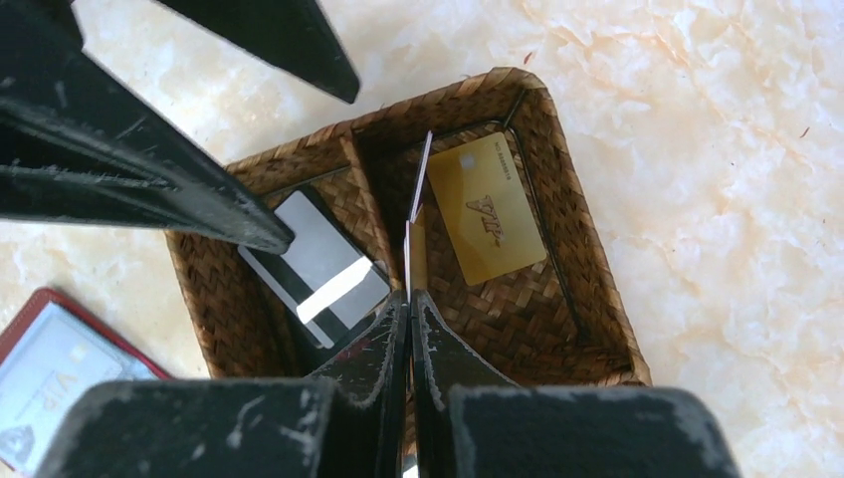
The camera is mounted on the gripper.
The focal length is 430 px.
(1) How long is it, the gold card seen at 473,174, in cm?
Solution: 8.5 centimeters
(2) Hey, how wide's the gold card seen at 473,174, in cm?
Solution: 5.3 centimeters
